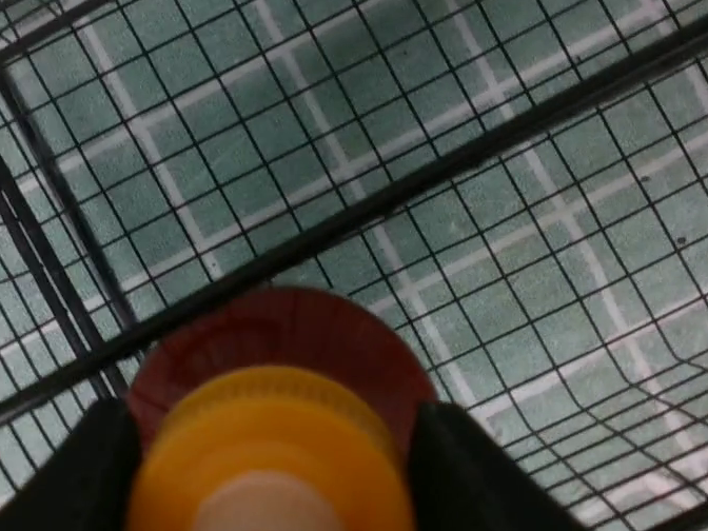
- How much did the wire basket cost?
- Can't tell from the photo
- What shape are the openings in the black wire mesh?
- Four-sided, roughly square
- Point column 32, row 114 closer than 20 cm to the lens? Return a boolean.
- False
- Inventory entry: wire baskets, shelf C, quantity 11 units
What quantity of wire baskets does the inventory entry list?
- 11 units
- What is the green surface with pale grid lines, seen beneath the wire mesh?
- A tiled surface
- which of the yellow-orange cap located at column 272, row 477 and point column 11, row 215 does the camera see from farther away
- Point column 11, row 215
